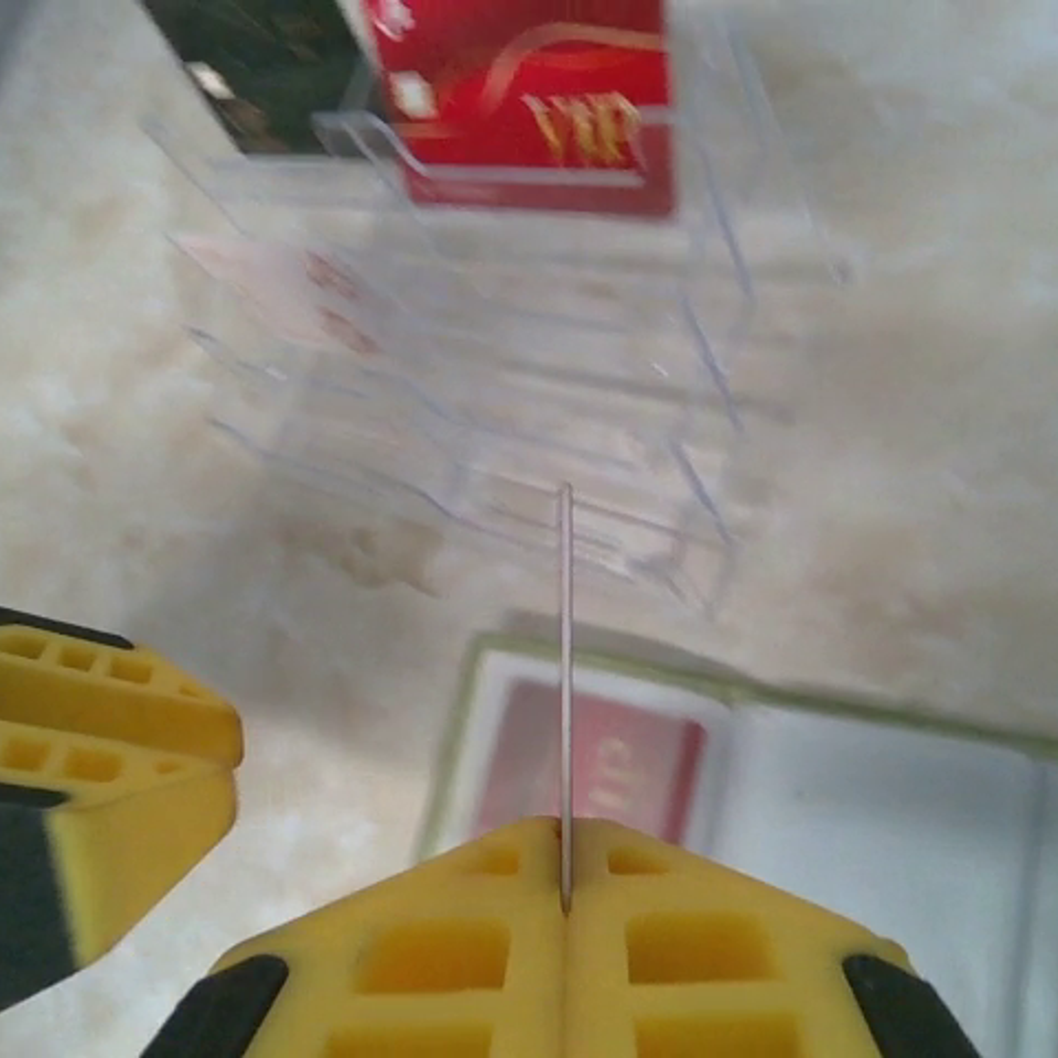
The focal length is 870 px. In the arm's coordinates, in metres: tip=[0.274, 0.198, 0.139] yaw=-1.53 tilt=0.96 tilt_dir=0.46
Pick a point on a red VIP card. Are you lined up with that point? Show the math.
Red VIP card: at (532, 87)
Going straight down, the gripper lands at: (832, 882)
Offset right in the picture: about -0.024 m
Offset up in the picture: about 0.165 m
Picture right, in the arm's axes = (cos(yaw), sin(yaw)) = (cos(-1.53), sin(-1.53)) = (0.041, -0.999)
Picture up, in the arm's axes = (-sin(yaw), cos(yaw)) = (0.999, 0.041)
Move = offset right * picture right + offset up * picture up = -0.024 * (0.041, -0.999) + 0.165 * (0.999, 0.041) = (0.164, 0.031) m
Goal = tip + move = (0.274, 0.198) + (0.164, 0.031) = (0.438, 0.229) m
Distance to move = sqrt(0.164^2 + 0.031^2) = 0.167 m
Lined up (within 0.02 m)? 0.167 >= 0.02, so no
